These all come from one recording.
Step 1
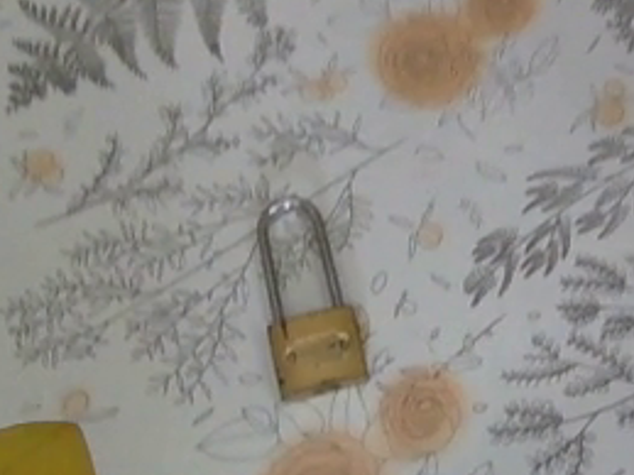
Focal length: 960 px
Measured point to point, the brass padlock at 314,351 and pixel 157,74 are 14 cm apart.
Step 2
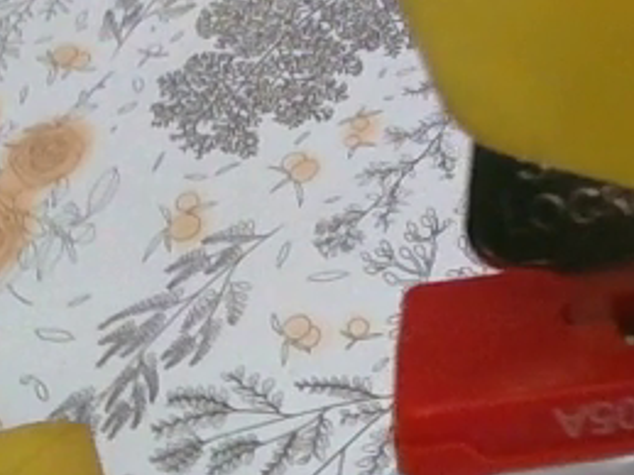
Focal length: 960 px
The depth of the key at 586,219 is 7 cm.
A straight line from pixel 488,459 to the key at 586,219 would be 2 cm long.
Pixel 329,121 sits 38 cm from the camera.
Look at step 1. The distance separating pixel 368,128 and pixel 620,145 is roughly 10 cm.
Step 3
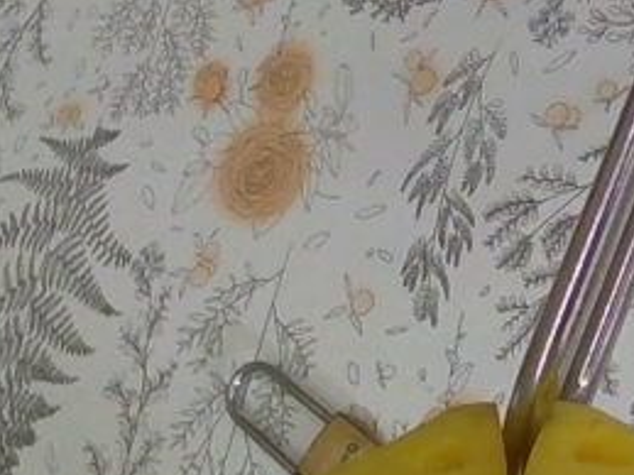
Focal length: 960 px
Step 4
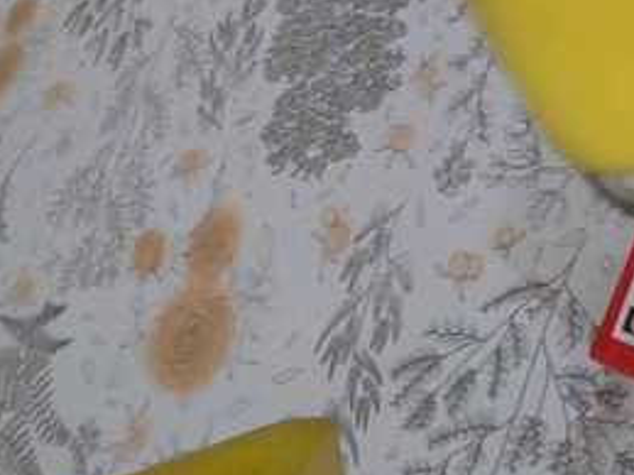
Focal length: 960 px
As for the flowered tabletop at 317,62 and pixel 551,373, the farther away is the flowered tabletop at 317,62.
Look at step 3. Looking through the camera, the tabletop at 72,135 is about 47 cm away.
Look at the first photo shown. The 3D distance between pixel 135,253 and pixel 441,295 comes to 11 cm.
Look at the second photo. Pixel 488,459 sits 7 cm from the camera.
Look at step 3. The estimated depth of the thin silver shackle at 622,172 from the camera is 8 cm.
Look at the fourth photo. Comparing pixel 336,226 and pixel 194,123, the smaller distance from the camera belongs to pixel 336,226.
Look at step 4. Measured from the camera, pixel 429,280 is 36 cm away.
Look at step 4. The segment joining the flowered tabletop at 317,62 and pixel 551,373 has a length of 19 cm.
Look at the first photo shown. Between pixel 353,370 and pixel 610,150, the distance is 13 cm.
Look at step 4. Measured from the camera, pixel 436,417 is 33 cm away.
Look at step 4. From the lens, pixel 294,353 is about 38 cm away.
